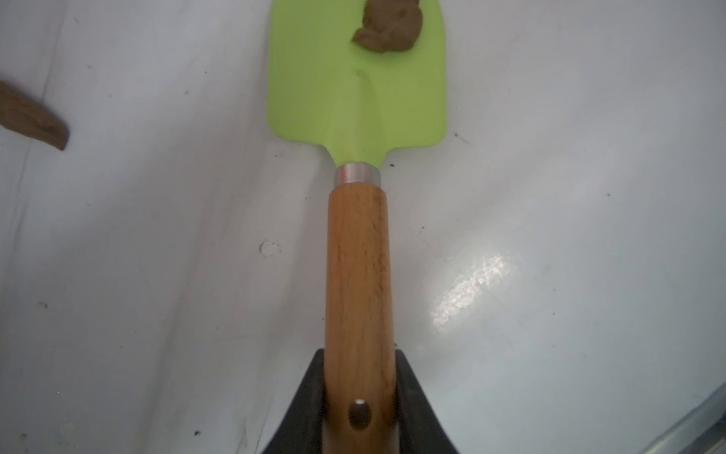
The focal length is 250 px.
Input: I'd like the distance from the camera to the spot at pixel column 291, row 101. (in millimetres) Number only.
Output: 110
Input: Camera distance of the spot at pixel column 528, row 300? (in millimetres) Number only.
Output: 115
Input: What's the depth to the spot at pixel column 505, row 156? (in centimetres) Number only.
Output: 11.3
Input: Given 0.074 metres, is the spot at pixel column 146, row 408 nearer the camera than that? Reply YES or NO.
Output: NO
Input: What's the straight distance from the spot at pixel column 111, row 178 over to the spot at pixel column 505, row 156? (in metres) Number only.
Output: 0.186
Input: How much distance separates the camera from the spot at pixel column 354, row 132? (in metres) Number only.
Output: 0.106
